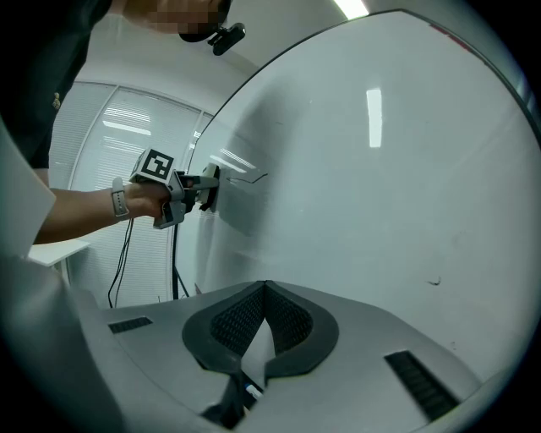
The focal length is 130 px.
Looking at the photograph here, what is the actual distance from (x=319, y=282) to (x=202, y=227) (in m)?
0.374

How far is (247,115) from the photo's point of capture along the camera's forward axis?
0.292 metres

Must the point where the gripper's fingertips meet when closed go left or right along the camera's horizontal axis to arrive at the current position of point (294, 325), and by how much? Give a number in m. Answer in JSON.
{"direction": "right", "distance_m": 0.023}

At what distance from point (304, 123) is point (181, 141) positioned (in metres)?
1.433

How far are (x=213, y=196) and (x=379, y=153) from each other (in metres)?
0.362

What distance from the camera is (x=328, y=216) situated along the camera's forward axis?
0.414 feet

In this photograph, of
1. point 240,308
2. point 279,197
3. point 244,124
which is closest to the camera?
point 240,308

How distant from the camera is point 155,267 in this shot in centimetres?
88.4

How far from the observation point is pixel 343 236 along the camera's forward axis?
0.113m

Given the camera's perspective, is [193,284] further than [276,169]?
Yes

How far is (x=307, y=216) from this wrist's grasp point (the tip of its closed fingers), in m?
0.082

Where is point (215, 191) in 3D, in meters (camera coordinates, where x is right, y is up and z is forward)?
(-0.149, 0.067, 0.338)

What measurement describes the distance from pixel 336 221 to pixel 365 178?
0.051 m

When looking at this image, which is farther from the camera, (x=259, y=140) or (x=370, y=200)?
(x=259, y=140)

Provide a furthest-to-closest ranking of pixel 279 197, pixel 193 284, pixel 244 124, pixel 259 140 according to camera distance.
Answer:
pixel 193 284 → pixel 244 124 → pixel 259 140 → pixel 279 197

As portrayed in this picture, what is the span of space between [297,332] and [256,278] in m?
0.131

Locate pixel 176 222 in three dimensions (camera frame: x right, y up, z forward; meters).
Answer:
(-0.207, -0.016, 0.248)

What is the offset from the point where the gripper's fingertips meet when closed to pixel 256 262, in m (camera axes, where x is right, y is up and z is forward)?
(-0.013, -0.020, 0.084)

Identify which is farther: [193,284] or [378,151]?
[193,284]

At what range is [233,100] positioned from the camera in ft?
1.363

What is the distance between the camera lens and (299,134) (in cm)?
16.5

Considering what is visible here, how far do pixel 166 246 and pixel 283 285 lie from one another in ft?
4.241

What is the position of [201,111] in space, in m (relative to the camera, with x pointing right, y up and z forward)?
(-0.779, 1.201, 1.122)

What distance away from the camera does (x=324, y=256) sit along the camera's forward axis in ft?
0.405

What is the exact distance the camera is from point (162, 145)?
36.90 inches

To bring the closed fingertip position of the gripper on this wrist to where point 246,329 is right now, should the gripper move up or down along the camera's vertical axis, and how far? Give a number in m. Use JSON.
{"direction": "down", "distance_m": 0.029}

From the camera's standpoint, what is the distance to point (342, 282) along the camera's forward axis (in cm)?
10.6
